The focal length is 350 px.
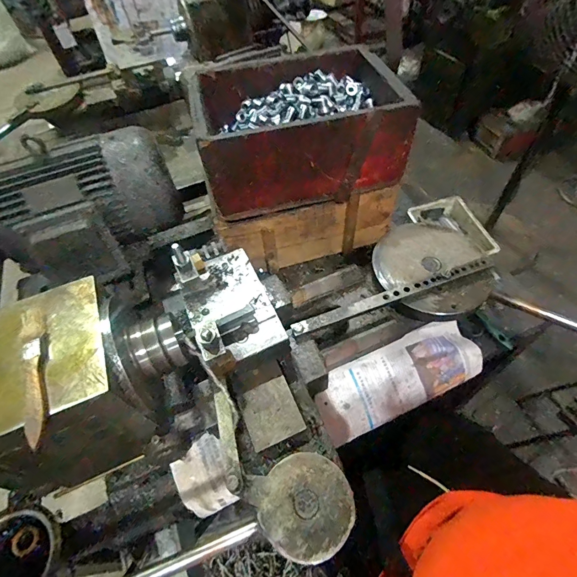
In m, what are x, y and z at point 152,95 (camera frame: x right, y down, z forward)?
(-0.405, -0.577, 1.054)

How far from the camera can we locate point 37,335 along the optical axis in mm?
366

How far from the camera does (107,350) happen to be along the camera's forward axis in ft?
1.191

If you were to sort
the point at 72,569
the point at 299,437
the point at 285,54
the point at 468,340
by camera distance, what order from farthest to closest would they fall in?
the point at 285,54 > the point at 468,340 > the point at 72,569 > the point at 299,437

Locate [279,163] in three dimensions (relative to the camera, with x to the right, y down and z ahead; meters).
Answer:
(-0.015, -0.201, 0.568)

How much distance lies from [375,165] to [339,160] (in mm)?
68

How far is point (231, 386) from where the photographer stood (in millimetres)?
463

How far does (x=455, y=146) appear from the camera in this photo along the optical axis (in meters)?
2.205

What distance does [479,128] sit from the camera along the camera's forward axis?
7.092 feet

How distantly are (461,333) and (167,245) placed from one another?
0.680m

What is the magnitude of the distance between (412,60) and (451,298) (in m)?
2.505

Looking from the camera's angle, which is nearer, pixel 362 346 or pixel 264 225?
pixel 362 346

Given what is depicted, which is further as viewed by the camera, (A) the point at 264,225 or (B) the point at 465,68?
(B) the point at 465,68

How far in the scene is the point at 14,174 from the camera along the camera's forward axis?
0.570 metres

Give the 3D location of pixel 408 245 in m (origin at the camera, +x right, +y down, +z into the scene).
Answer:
(0.206, -0.074, 0.607)

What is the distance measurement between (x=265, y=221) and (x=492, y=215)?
1.489 metres

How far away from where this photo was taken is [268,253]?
28.42 inches

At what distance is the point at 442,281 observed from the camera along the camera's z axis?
0.545 metres

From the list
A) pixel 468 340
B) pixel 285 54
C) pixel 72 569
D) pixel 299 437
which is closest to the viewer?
pixel 299 437

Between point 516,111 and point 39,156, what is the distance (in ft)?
7.940

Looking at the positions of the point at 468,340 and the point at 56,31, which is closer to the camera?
the point at 468,340

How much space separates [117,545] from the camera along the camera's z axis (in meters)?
0.534

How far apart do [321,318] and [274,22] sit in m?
1.076
